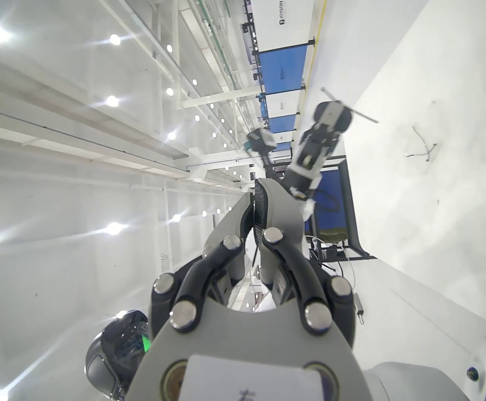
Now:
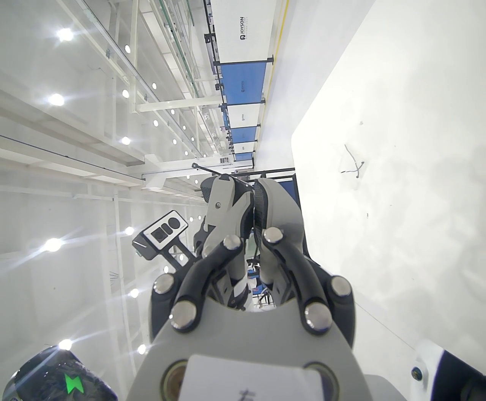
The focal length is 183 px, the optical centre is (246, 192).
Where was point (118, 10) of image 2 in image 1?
[158, 10]
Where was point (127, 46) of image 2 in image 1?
[168, 45]
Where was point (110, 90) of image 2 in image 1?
[156, 90]
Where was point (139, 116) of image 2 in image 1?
[183, 112]
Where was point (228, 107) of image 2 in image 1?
[267, 96]
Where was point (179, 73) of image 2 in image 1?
[216, 67]
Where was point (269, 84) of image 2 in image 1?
[310, 69]
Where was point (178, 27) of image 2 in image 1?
[215, 21]
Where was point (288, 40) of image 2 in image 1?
[332, 18]
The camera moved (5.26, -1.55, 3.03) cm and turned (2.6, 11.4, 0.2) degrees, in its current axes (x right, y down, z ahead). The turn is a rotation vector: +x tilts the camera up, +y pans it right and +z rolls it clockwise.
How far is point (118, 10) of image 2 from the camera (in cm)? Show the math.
Match in image 1: (158, 10)
Lens distortion: too large to triangulate
Depth by eye ≈ 350.2 cm
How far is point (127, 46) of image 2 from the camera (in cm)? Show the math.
Match in image 1: (168, 45)
Lens distortion: too large to triangulate
Depth by eye ≈ 380.2 cm
